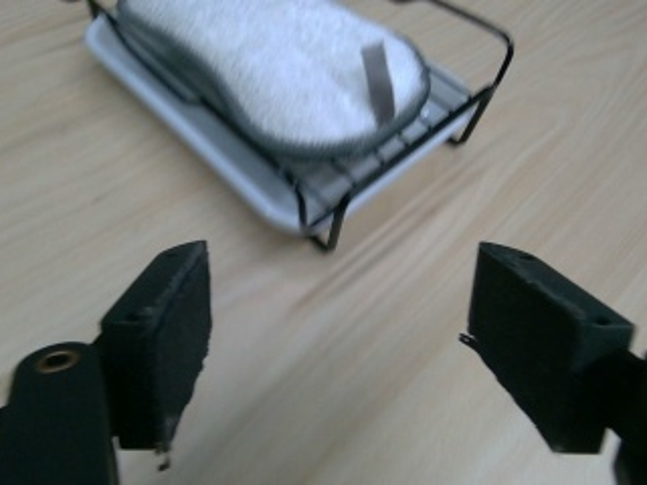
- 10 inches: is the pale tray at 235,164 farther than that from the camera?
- No.
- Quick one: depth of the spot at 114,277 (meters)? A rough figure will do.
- It's about 0.19 meters away.
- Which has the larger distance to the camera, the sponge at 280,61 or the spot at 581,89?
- Farther: the spot at 581,89
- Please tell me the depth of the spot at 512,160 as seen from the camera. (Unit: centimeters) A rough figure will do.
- Looks like 25 centimeters.
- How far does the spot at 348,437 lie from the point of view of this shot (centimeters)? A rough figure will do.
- Somewhere near 16 centimeters.
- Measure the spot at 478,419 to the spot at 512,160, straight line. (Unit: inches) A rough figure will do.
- It comes to 6 inches.
